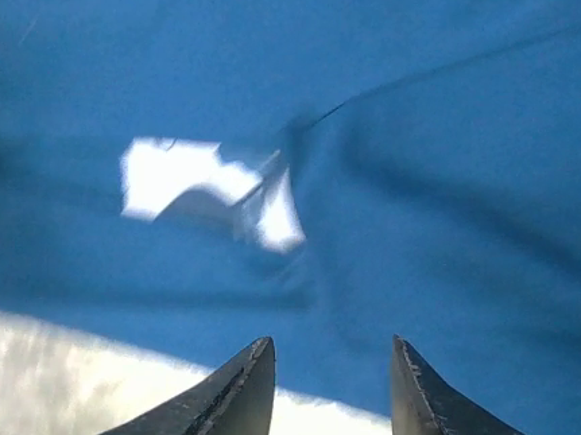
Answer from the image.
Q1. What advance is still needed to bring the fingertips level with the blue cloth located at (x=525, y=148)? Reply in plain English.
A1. Around 7.9 cm forward.

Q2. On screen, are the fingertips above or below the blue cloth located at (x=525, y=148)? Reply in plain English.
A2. In the image, the fingertips are below the blue cloth located at (x=525, y=148).

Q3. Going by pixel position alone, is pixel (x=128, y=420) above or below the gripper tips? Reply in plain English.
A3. Pixel (x=128, y=420) appears below the gripper tips in the photo.

